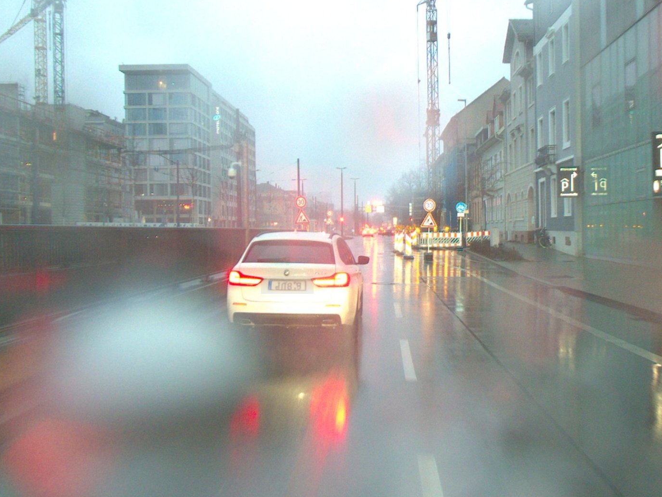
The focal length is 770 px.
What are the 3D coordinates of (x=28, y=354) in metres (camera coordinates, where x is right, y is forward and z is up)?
(-2.63, 6.97, -0.88)

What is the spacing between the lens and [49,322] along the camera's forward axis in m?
7.61

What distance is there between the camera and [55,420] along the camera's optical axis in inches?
254

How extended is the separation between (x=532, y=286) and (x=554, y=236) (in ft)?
27.9

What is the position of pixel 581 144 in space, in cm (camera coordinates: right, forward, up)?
(1267, 3825, 503)

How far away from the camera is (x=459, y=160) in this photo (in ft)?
128

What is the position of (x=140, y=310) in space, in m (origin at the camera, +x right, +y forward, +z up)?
(-2.41, 10.04, -0.74)

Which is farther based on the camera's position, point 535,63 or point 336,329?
point 535,63

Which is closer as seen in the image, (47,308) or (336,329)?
(47,308)

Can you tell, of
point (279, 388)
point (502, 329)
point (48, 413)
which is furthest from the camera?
point (502, 329)

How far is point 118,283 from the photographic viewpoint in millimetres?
10000

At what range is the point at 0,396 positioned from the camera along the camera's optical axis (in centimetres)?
648

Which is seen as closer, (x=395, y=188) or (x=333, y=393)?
(x=333, y=393)

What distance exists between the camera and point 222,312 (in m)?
9.66

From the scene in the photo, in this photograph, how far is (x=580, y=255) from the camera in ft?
124

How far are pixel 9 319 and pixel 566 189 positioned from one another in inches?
1358

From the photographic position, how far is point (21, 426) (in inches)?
237

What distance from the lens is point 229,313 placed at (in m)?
9.66

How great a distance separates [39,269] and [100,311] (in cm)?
172

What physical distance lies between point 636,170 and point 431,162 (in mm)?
19727

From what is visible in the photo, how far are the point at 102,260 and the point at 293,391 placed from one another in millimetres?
2726

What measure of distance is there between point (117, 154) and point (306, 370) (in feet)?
83.5

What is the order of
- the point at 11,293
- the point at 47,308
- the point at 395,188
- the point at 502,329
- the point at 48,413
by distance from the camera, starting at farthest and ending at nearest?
the point at 502,329, the point at 395,188, the point at 47,308, the point at 11,293, the point at 48,413
